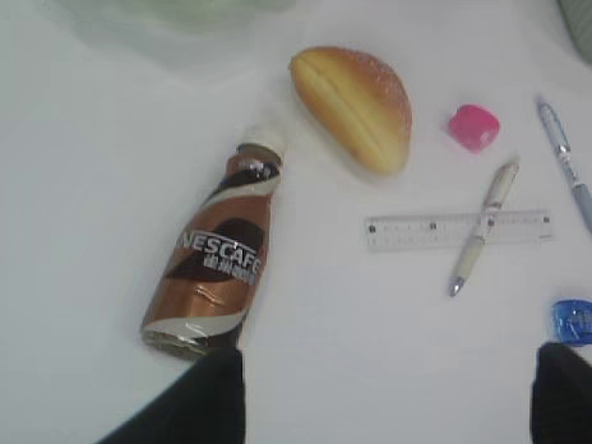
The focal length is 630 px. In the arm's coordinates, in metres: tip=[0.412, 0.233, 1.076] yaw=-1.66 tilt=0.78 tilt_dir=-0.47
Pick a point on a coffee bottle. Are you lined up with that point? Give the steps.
Coffee bottle: at (200, 305)
Going straight down, the gripper lands at: (209, 431)
Error right in the picture ≈ -0.018 m
Error up in the picture ≈ 0.068 m
Picture right, in the arm's axes = (cos(yaw), sin(yaw)) = (cos(-1.66), sin(-1.66)) = (-0.089, -0.996)
Picture up, in the arm's axes = (-sin(yaw), cos(yaw)) = (0.996, -0.089)
Move = error right × picture right + error up × picture up = -0.018 × (-0.089, -0.996) + 0.068 × (0.996, -0.089) = (0.069, 0.012) m
New position = tip + move = (0.412, 0.233) + (0.069, 0.012) = (0.481, 0.245) m
Length of the move = √(0.069² + 0.012²) = 0.070 m
Lined up (within 0.02 m)? 0.070 ≥ 0.02, so no
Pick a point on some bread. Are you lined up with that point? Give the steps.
Bread: at (347, 88)
Going straight down, the gripper lands at: (209, 431)
Error right in the picture ≈ 0.067 m
Error up in the picture ≈ 0.235 m
Picture right, in the arm's axes = (cos(yaw), sin(yaw)) = (cos(-1.66), sin(-1.66)) = (-0.089, -0.996)
Picture up, in the arm's axes = (-sin(yaw), cos(yaw)) = (0.996, -0.089)
Move = error right × picture right + error up × picture up = 0.067 × (-0.089, -0.996) + 0.235 × (0.996, -0.089) = (0.228, -0.088) m
New position = tip + move = (0.412, 0.233) + (0.228, -0.088) = (0.640, 0.145) m
Length of the move = √(0.228² + (-0.088)²) = 0.244 m
Lined up (within 0.02 m)? 0.244 ≥ 0.02, so no
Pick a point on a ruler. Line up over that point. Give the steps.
Ruler: at (393, 232)
Going straight down, the gripper lands at: (209, 431)
Error right in the picture ≈ 0.123 m
Error up in the picture ≈ 0.149 m
Picture right, in the arm's axes = (cos(yaw), sin(yaw)) = (cos(-1.66), sin(-1.66)) = (-0.089, -0.996)
Picture up, in the arm's axes = (-sin(yaw), cos(yaw)) = (0.996, -0.089)
Move = error right × picture right + error up × picture up = 0.123 × (-0.089, -0.996) + 0.149 × (0.996, -0.089) = (0.137, -0.136) m
New position = tip + move = (0.412, 0.233) + (0.137, -0.136) = (0.549, 0.097) m
Length of the move = √(0.137² + (-0.136)²) = 0.193 m
Lined up before moving (within 0.02 m)? 0.193 ≥ 0.02, so no
